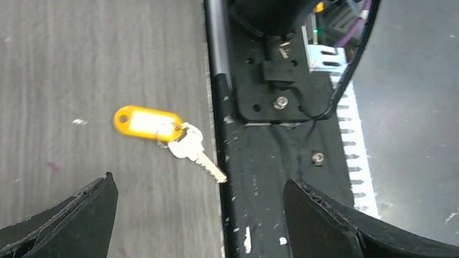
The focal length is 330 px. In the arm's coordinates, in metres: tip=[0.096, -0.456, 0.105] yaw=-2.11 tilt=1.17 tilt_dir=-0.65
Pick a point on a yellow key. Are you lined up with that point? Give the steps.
Yellow key: at (137, 121)
Going straight down, the gripper lands at: (172, 206)
Gap right in the picture ≈ -0.027 m
Gap up in the picture ≈ 0.057 m
Picture right, in the arm's axes = (cos(yaw), sin(yaw)) = (cos(-2.11), sin(-2.11)) = (-0.513, -0.858)
Picture up, in the arm's axes = (-sin(yaw), cos(yaw)) = (0.858, -0.513)
Move = gap right × picture right + gap up × picture up = -0.027 × (-0.513, -0.858) + 0.057 × (0.858, -0.513) = (0.063, -0.006) m
Goal = tip + move = (0.096, -0.456) + (0.063, -0.006) = (0.159, -0.462) m
Length of the move = √(0.063² + (-0.006)²) = 0.063 m
Lined up (within 0.02 m)? 0.063 ≥ 0.02, so no
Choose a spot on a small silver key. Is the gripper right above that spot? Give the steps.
Small silver key: at (188, 147)
Going straight down, the gripper lands at: (172, 206)
Gap right in the picture ≈ 0.011 m
Gap up in the picture ≈ 0.043 m
Picture right, in the arm's axes = (cos(yaw), sin(yaw)) = (cos(-2.11), sin(-2.11)) = (-0.513, -0.858)
Picture up, in the arm's axes = (-sin(yaw), cos(yaw)) = (0.858, -0.513)
Move = gap right × picture right + gap up × picture up = 0.011 × (-0.513, -0.858) + 0.043 × (0.858, -0.513) = (0.031, -0.031) m
Goal = tip + move = (0.096, -0.456) + (0.031, -0.031) = (0.127, -0.487) m
Length of the move = √(0.031² + (-0.031)²) = 0.044 m
Lined up (within 0.02 m)? 0.044 ≥ 0.02, so no
